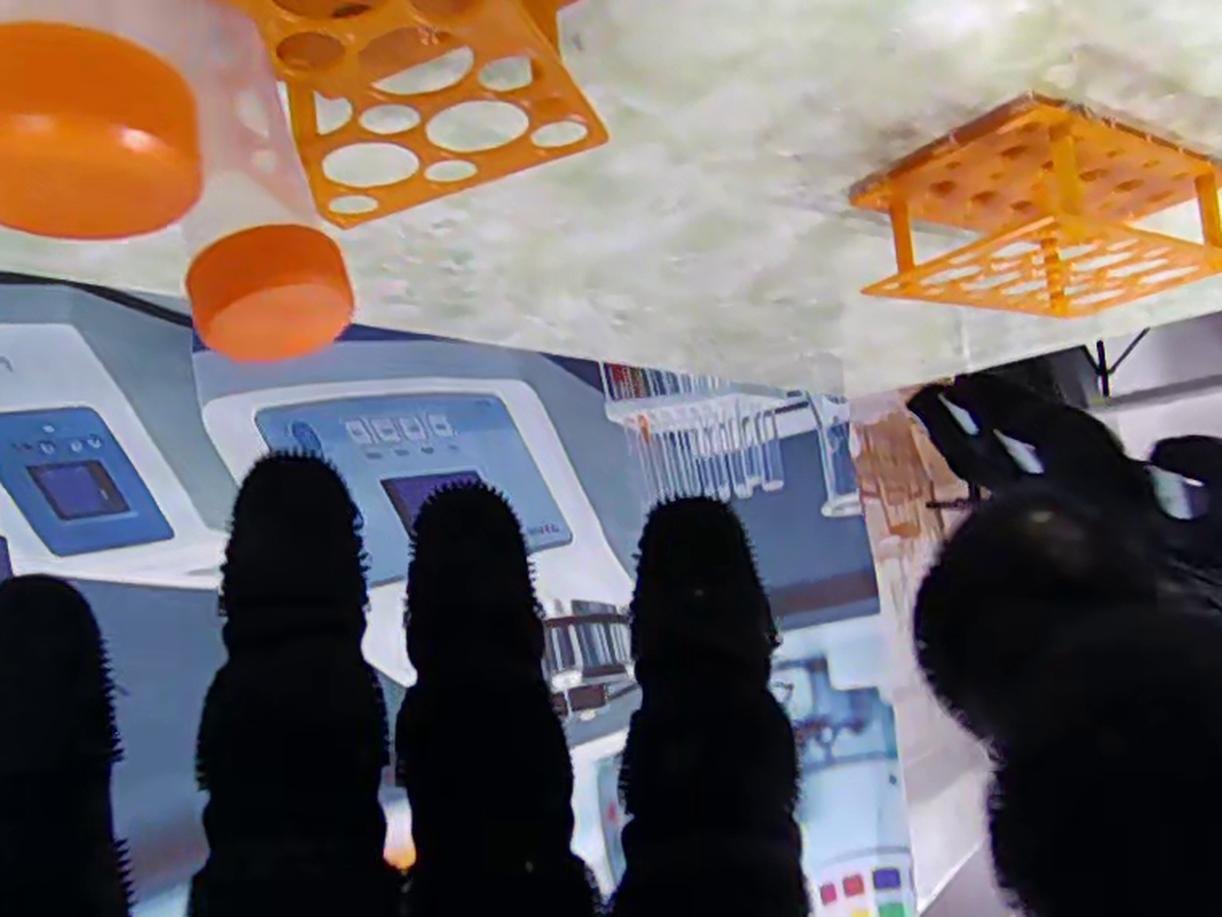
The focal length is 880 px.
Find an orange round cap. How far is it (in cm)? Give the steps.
Location: (270, 286)
Edges: (193, 310), (346, 276)
Apparent size = √((346 − 193)² + (310 − 276)²) = 157 px
Physical size ≈ 3.2 cm
Depth = focal length × physical size ÷ apparent size = 880 × 3.2 ÷ 157 = 17.9 cm
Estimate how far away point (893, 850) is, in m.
1.337
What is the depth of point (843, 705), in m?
1.321
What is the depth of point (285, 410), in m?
0.702
